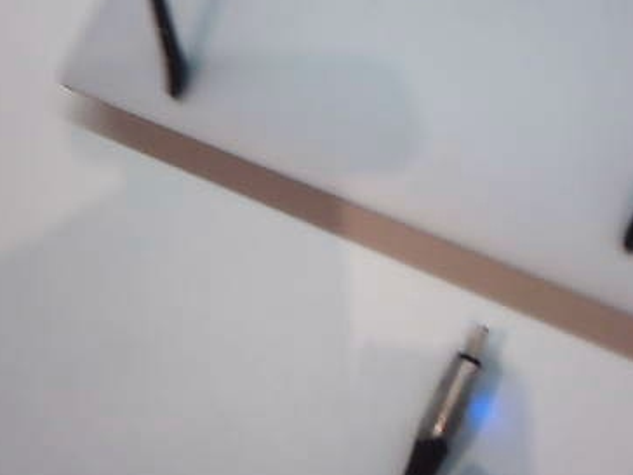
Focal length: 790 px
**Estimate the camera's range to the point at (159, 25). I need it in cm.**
20cm

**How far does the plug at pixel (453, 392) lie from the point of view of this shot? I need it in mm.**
174mm

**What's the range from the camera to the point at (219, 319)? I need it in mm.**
196mm

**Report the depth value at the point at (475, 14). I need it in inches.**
7in

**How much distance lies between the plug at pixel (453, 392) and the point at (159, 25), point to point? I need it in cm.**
11cm

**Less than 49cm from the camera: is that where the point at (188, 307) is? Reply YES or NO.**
YES

